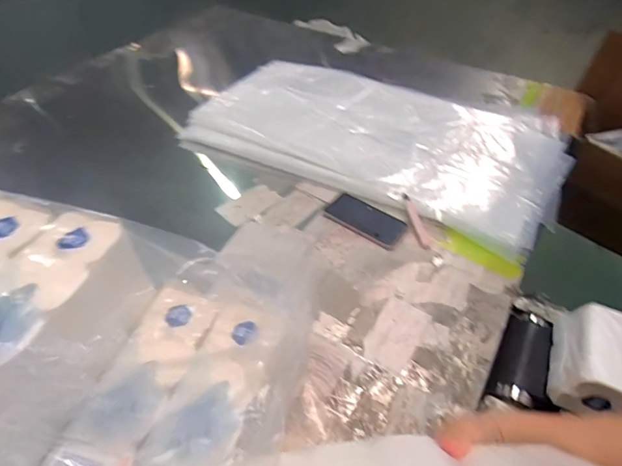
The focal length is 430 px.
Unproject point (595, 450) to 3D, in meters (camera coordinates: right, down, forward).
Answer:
(0.254, 0.194, 0.382)

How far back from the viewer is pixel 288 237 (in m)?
0.827

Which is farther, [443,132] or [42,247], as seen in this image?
[443,132]

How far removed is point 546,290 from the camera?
1658 millimetres

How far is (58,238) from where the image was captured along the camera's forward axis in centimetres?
47.6

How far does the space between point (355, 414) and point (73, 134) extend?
0.960 meters

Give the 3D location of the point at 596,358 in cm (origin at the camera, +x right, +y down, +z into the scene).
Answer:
(35.4, 15.6, 53.1)

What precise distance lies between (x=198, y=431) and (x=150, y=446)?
5.0cm

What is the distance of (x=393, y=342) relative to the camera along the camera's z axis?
673 mm

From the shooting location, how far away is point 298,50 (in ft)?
4.781

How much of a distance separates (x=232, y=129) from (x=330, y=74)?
0.351 meters

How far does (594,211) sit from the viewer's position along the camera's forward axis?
107.7cm

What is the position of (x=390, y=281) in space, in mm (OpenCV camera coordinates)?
(140, 85, 752)

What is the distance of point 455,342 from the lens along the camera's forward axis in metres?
0.673

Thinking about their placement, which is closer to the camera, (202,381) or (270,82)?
(202,381)

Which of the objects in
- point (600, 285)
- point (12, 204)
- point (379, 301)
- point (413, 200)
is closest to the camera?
point (12, 204)

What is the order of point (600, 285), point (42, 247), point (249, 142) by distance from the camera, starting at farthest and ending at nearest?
point (600, 285)
point (249, 142)
point (42, 247)

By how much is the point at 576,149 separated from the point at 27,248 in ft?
3.758

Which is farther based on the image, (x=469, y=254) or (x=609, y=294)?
(x=609, y=294)

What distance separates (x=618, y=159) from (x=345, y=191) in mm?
710

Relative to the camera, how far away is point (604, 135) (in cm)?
113.4

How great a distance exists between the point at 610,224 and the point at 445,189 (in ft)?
1.761

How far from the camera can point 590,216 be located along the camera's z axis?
109.4 cm
